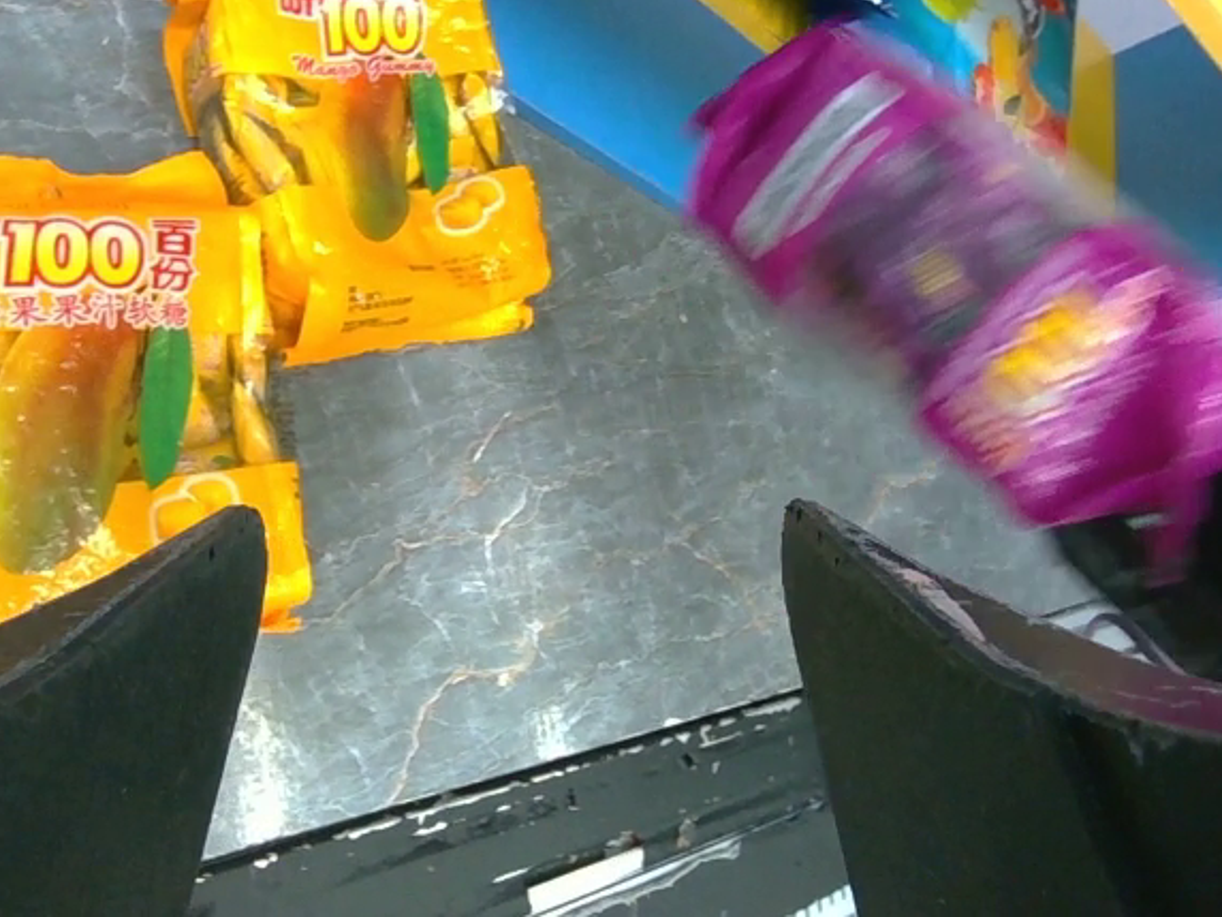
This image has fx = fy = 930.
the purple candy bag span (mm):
158
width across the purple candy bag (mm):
61
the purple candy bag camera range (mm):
238
